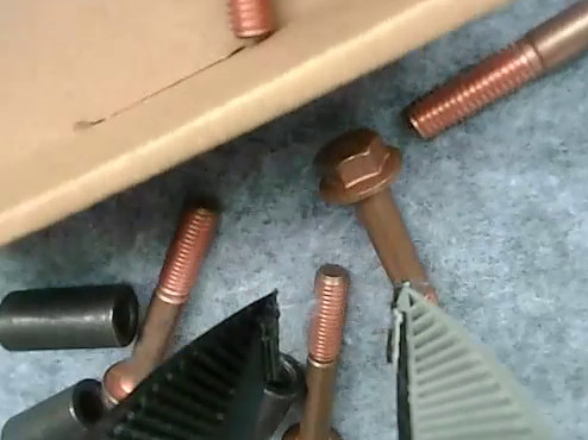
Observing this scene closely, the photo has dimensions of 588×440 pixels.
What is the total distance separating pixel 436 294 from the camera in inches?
5.92

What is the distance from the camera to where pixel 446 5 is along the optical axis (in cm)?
7.0

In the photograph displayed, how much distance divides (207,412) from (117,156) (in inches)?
1.83

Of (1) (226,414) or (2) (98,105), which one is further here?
(2) (98,105)

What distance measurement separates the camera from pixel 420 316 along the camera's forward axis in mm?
114

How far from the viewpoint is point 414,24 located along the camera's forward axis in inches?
2.80

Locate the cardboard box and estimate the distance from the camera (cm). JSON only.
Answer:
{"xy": [104, 77], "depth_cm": 12.7}

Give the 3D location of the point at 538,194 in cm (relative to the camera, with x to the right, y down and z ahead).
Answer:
(6.2, -0.6, 13.5)

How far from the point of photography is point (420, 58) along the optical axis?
0.122 meters

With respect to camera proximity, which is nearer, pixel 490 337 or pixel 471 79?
pixel 471 79

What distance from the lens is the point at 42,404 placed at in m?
0.173

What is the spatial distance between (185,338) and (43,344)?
3.9cm

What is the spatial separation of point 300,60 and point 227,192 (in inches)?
2.70

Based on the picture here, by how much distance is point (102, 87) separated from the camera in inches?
5.06

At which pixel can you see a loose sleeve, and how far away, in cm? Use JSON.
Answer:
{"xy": [68, 318], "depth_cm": 14.7}

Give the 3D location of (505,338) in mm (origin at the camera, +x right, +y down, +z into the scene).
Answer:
(62, 35, 157)

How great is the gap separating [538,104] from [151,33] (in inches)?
3.54

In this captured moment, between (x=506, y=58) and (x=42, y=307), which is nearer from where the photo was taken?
(x=506, y=58)

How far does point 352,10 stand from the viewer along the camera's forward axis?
9.0 centimetres
